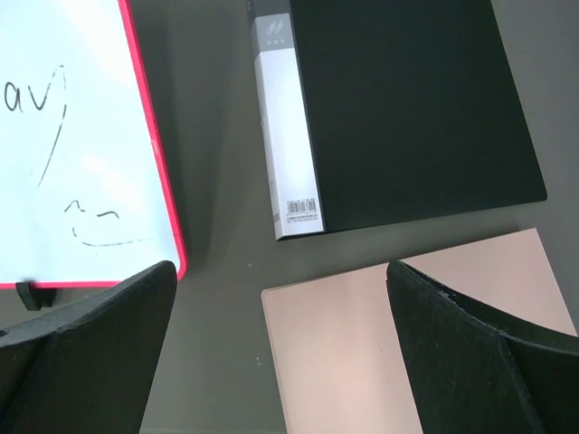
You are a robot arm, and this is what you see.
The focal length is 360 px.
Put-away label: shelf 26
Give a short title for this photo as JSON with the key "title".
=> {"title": "Desk items seen between gripper fingers"}
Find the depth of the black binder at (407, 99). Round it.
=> 13 in.
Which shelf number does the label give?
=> The label gives shelf 26.
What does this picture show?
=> A black binder, a pale pink sheet and a white board with handwriting lie on a dark grey surface, with two black gripper fingers in the foreground.
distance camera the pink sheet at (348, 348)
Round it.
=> 12 in.
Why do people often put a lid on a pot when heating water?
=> A lid keeps heat in, so the water boils sooner.
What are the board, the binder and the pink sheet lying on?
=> A dark grey surface
